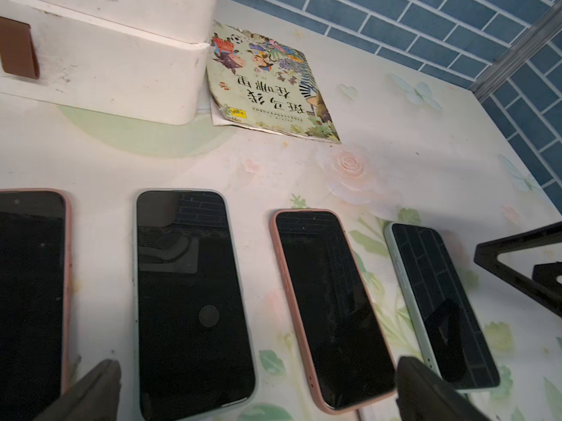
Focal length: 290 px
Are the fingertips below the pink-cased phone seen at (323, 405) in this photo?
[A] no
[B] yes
[A]
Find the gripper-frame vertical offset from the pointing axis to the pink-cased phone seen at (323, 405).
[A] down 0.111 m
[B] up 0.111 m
[A]
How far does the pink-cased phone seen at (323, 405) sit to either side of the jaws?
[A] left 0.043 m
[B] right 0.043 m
[B]
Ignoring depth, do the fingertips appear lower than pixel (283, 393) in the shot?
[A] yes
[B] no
[B]
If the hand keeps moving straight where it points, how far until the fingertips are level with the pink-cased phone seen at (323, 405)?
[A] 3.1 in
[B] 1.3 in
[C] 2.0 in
[C]
